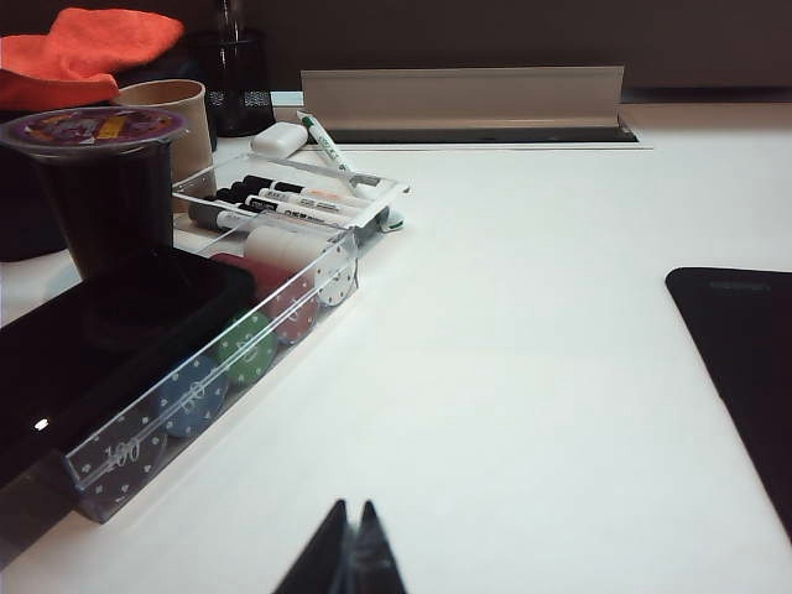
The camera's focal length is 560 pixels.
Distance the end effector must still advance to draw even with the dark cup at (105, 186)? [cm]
21.1 cm

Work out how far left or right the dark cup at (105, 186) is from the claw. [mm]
left 145 mm

